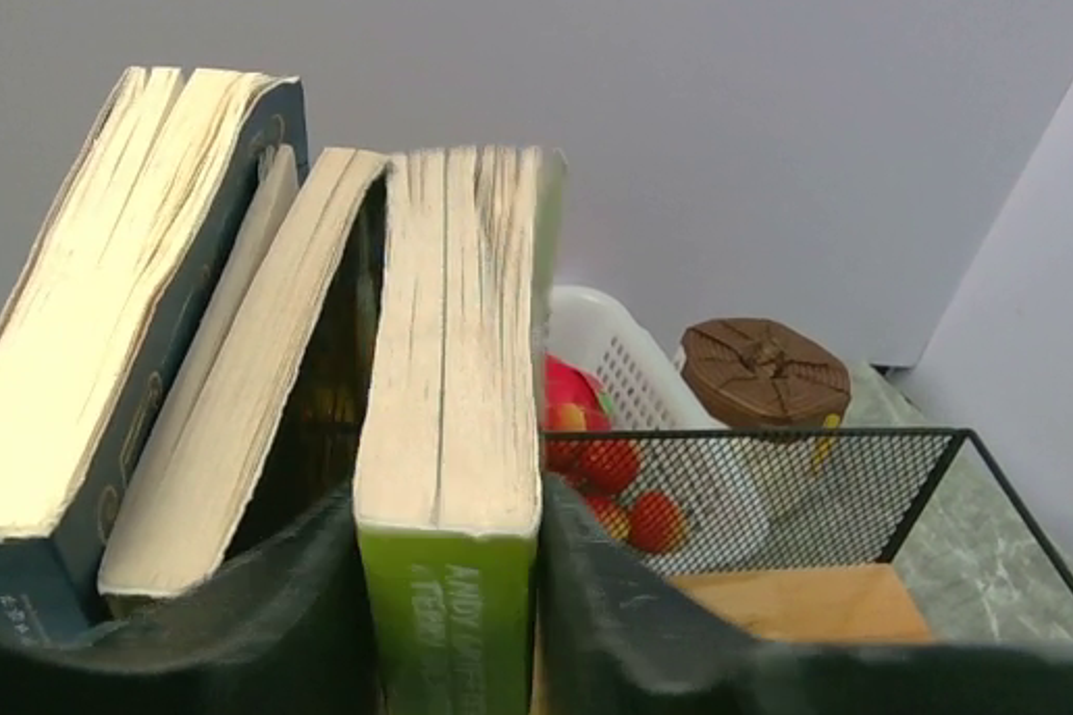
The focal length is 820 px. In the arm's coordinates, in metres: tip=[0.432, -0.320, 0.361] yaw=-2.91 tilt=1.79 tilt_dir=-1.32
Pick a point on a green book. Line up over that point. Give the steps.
Green book: at (446, 501)
Where the gripper would land: (459, 490)
Offset right in the picture ≈ -0.003 m
Offset up in the picture ≈ -0.027 m
Picture right, in the arm's axes = (cos(yaw), sin(yaw)) = (cos(-2.91), sin(-2.91)) = (-0.973, -0.230)
Picture up, in the arm's axes = (-sin(yaw), cos(yaw)) = (0.230, -0.973)
Move = offset right * picture right + offset up * picture up = -0.003 * (-0.973, -0.230) + (-0.027) * (0.230, -0.973) = (-0.003, 0.027) m
Target = tip + move = (0.432, -0.320) + (-0.003, 0.027) = (0.429, -0.293) m
Length of the move = sqrt((-0.003)^2 + 0.027^2) = 0.027 m
Lined up already (within 0.02 m)? 0.027 >= 0.02, so no
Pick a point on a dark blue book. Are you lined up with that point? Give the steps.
Dark blue book: at (109, 223)
Where the gripper would land: (459, 490)
Offset right in the picture ≈ -0.065 m
Offset up in the picture ≈ 0.018 m
Picture right, in the arm's axes = (cos(yaw), sin(yaw)) = (cos(-2.91), sin(-2.91)) = (-0.973, -0.230)
Picture up, in the arm's axes = (-sin(yaw), cos(yaw)) = (0.230, -0.973)
Move = offset right * picture right + offset up * picture up = -0.065 * (-0.973, -0.230) + 0.018 * (0.230, -0.973) = (0.067, -0.003) m
Target = tip + move = (0.432, -0.320) + (0.067, -0.003) = (0.499, -0.323) m
Length of the move = sqrt(0.067^2 + (-0.003)^2) = 0.067 m
Lined up (within 0.02 m)? 0.067 >= 0.02, so no
